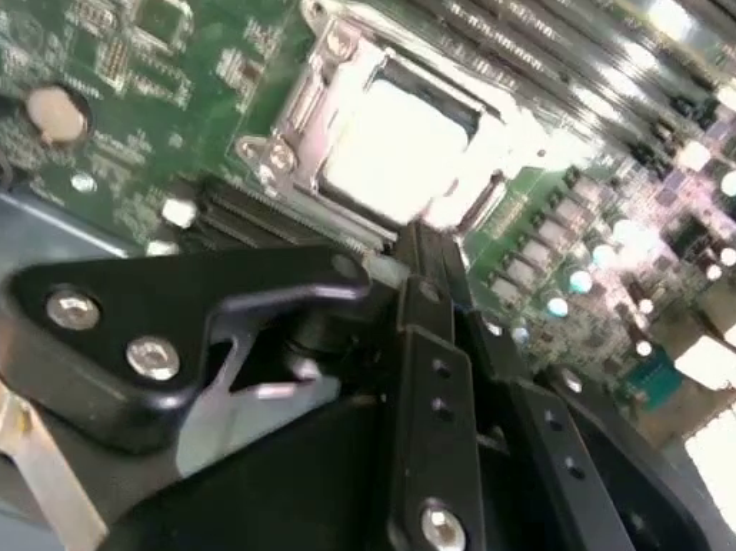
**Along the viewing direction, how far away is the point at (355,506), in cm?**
Depth: 6.8 centimeters.

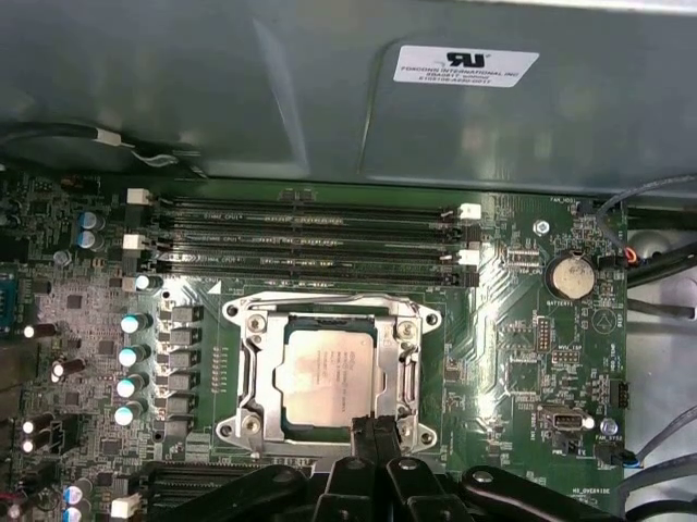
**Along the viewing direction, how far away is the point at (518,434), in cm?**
Depth: 20.4 centimeters.

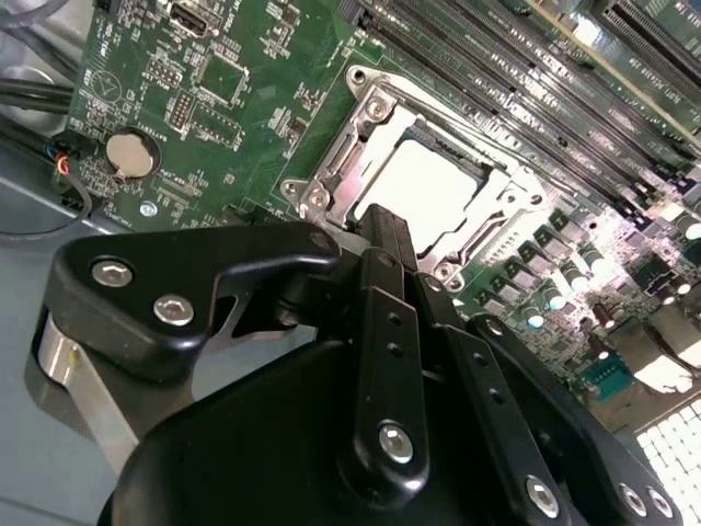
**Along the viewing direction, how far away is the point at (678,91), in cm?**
Depth: 16.3 centimeters.

